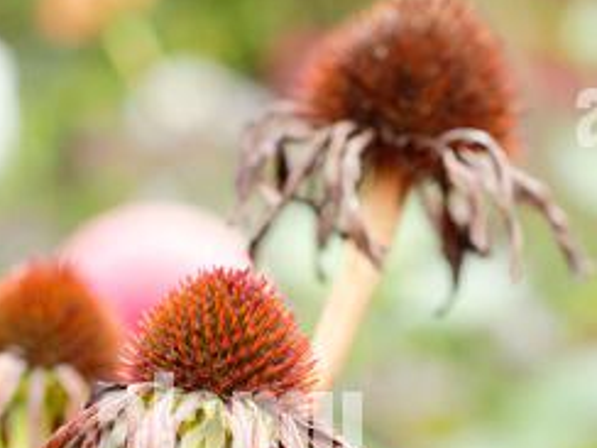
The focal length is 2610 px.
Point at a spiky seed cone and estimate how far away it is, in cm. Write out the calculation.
Position in the image: (414, 72)
Endpoints: (307, 67), (510, 74)
Span in pixels = sqrt((510 - 307)^2 + (74 - 67)^2) = 203 px
Real span ≈ 3.3 cm
Depth = focal length * real span / span in pixels = 2610 * 3.3 / 203 = 42.4 cm
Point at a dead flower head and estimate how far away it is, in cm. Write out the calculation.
Position in the image: (400, 128)
Endpoints: (253, 126), (515, 138)
Span in pixels = sqrt((515 - 253)^2 + (138 - 126)^2) = 262 px
Real span ≈ 4.3 cm
Depth = focal length * real span / span in pixels = 2610 * 4.3 / 262 = 42.8 cm
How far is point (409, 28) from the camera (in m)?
0.431
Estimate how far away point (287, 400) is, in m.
0.344
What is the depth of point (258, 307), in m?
0.352
